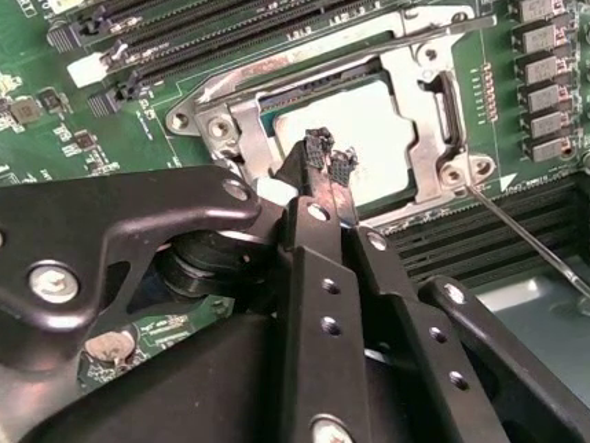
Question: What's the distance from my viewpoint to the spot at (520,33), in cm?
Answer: 16.9 cm.

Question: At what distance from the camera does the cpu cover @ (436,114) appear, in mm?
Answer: 178 mm.

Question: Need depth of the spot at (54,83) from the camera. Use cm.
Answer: 16.5 cm.

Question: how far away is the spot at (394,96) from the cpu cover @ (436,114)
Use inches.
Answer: 0.6 in.

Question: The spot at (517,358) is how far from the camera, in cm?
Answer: 11.1 cm.

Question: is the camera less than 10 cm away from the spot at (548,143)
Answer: No.

